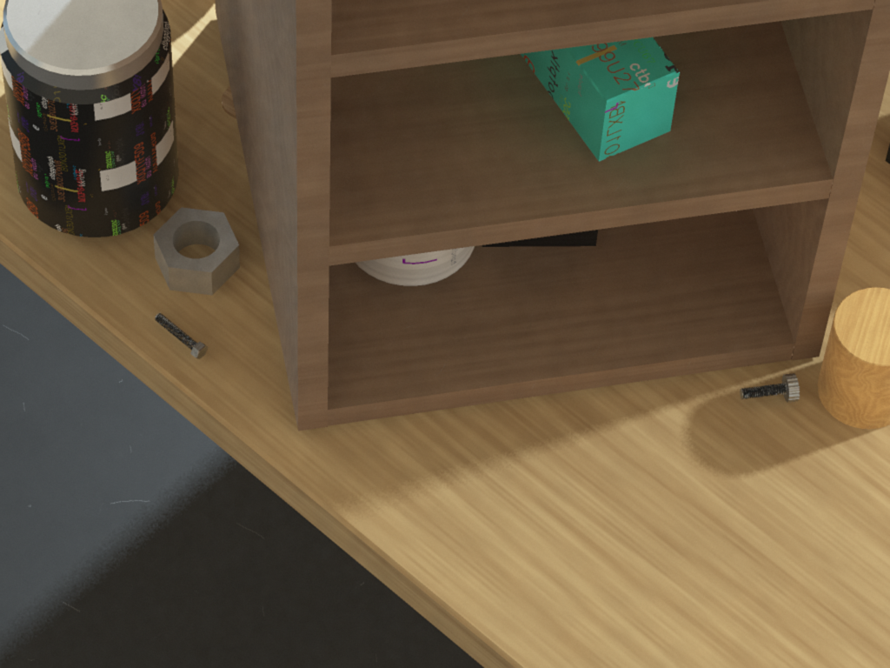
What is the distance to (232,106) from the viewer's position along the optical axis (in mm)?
1629

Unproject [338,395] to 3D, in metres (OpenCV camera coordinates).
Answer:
(-0.053, 0.030, 1.509)

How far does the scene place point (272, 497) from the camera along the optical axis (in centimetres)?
229.9

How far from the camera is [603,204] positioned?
55.56 inches

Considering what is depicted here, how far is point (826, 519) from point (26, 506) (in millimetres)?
936

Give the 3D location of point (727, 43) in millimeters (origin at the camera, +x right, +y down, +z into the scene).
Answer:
(136, -140, 1469)

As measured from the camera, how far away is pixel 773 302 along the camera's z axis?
5.089 ft

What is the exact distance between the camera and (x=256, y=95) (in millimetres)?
1485

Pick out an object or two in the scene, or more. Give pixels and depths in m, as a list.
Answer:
- bolt (182, 337): 1.539 m
- jar (90, 111): 1.487 m

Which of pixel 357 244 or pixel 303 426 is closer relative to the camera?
pixel 357 244

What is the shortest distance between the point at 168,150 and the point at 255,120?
64 mm

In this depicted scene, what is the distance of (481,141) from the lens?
1.430m

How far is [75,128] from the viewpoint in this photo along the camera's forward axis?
4.914ft

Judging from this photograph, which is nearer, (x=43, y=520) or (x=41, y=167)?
(x=41, y=167)

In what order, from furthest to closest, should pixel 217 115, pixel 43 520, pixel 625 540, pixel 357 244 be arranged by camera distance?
pixel 43 520
pixel 217 115
pixel 625 540
pixel 357 244

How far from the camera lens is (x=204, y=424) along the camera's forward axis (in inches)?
60.49

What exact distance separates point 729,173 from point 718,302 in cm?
13.9

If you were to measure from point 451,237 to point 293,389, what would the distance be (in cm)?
14.9
